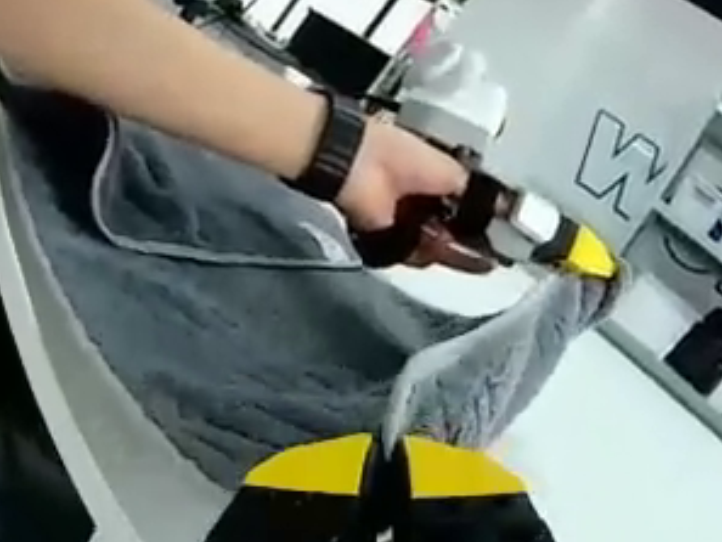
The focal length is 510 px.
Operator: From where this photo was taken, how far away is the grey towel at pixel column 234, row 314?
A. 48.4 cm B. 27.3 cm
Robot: B
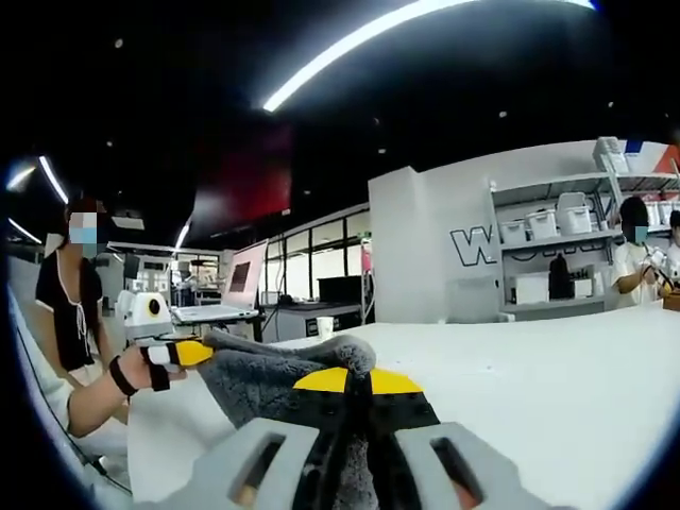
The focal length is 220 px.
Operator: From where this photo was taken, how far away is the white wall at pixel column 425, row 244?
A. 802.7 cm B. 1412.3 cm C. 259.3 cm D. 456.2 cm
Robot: C
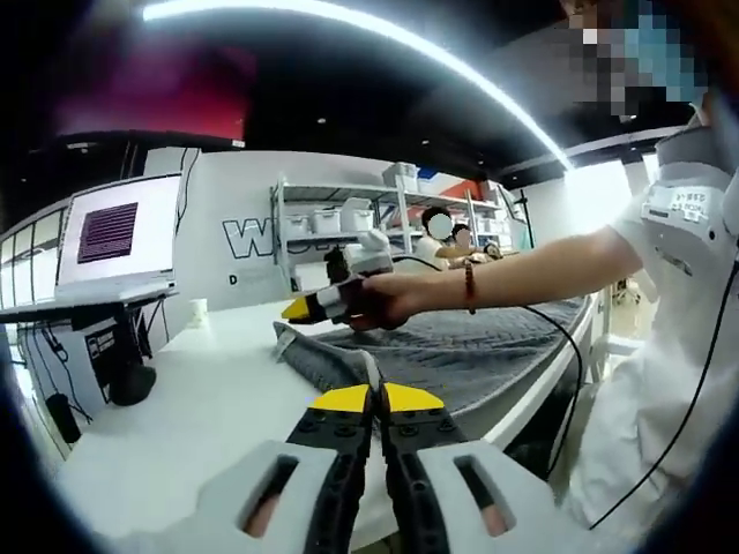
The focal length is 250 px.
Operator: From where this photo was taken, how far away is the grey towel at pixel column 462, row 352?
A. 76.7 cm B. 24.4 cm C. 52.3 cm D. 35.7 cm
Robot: B
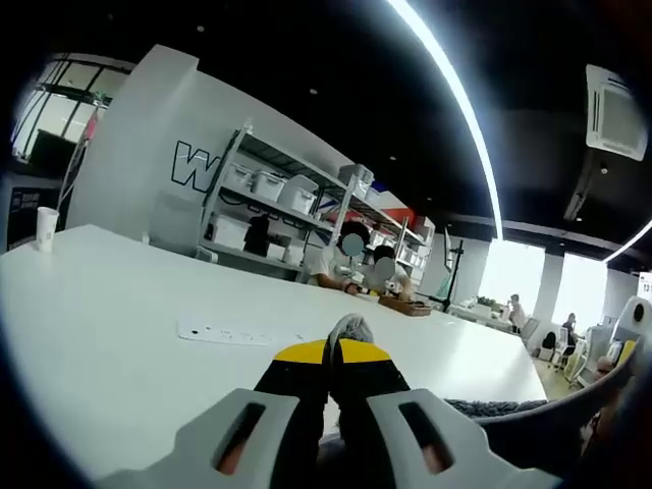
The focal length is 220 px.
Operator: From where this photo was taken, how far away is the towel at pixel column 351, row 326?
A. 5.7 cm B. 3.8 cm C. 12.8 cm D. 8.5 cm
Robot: C
